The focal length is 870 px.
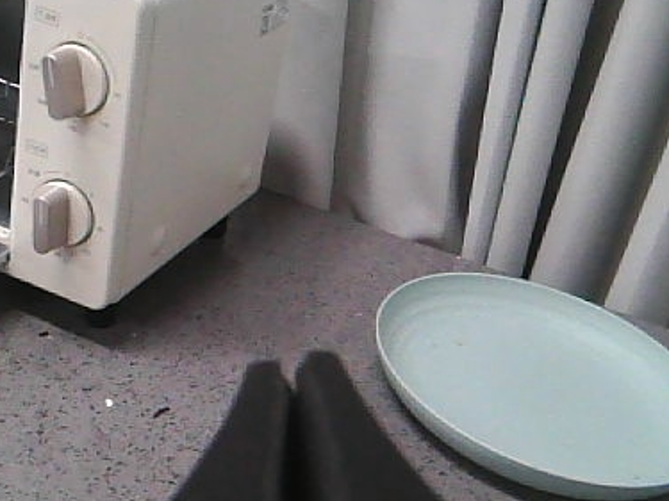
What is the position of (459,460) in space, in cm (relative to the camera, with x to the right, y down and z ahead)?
(6.6, 11.1, 47.7)

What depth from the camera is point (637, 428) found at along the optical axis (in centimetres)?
53.1

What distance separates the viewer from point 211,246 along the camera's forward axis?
2.062ft

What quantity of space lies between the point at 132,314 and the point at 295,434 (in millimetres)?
455

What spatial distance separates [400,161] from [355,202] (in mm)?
58

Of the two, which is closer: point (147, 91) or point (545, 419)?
point (147, 91)

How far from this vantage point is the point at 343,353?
54.6cm

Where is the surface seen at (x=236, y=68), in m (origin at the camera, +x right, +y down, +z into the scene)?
(-0.060, -0.111, 0.525)

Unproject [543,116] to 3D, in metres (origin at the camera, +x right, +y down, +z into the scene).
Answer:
(0.153, -0.098, 0.642)

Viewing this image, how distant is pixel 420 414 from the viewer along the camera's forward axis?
478 mm

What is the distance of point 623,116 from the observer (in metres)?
0.63

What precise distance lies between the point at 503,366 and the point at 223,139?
0.745ft

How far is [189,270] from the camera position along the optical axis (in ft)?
1.95

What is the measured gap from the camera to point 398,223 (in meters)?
0.75

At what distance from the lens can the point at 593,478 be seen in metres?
0.48

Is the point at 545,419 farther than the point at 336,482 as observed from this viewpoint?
Yes

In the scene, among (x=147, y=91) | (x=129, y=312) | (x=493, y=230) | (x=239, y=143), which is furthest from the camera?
(x=493, y=230)

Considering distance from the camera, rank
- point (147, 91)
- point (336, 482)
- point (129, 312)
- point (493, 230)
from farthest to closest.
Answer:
1. point (493, 230)
2. point (129, 312)
3. point (147, 91)
4. point (336, 482)

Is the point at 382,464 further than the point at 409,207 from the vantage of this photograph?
No

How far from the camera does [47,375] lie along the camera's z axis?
1.530ft

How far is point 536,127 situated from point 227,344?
0.29 meters

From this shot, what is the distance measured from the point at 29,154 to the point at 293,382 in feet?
0.60

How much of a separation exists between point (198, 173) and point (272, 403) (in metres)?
0.44
